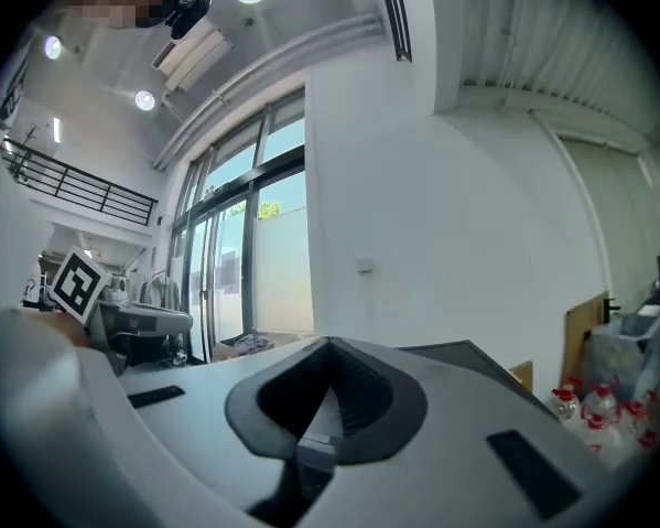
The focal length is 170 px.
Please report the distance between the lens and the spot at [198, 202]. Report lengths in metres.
2.54 meters.
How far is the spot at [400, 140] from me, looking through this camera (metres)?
1.02 meters.
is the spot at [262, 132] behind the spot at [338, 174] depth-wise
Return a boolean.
True
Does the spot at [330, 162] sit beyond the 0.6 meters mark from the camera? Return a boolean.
True
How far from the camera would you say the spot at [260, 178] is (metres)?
1.90 meters.
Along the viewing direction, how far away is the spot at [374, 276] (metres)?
1.00 meters.
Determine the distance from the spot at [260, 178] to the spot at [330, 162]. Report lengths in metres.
1.16 meters.
